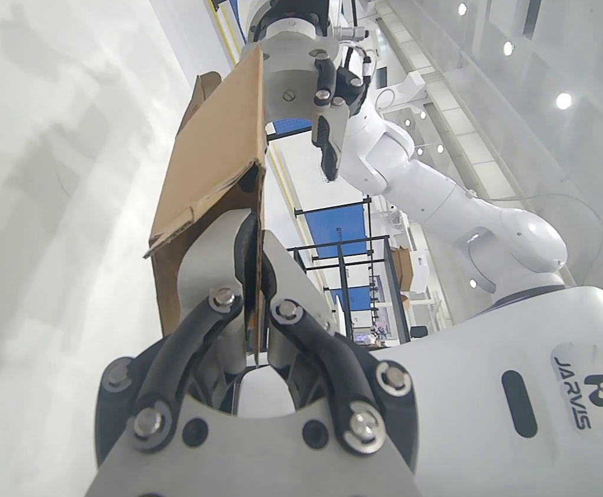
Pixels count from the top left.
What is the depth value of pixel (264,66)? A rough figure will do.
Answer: ~7 in.
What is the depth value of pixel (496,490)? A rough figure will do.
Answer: ~13 in.
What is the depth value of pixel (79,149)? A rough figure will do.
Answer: ~9 in.
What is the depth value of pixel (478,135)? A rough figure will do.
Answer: ~207 in.
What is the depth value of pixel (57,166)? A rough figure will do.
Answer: ~8 in.
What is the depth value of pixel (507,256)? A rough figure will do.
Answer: ~19 in.
